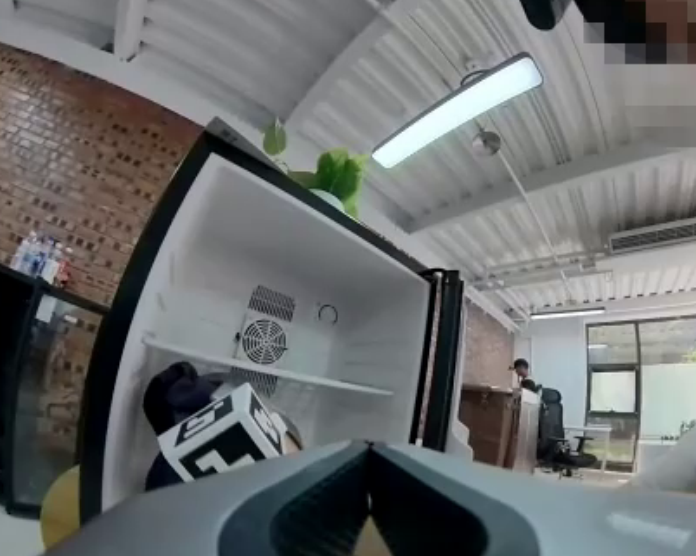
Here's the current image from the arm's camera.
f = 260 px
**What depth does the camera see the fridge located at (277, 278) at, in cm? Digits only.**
49.0

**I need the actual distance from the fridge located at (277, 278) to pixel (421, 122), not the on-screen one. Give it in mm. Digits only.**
1465

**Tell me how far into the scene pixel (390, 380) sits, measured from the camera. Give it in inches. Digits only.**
16.2

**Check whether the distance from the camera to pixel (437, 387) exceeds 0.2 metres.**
yes

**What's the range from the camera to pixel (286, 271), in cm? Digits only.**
48.3

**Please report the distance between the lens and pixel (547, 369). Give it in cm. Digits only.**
334.3

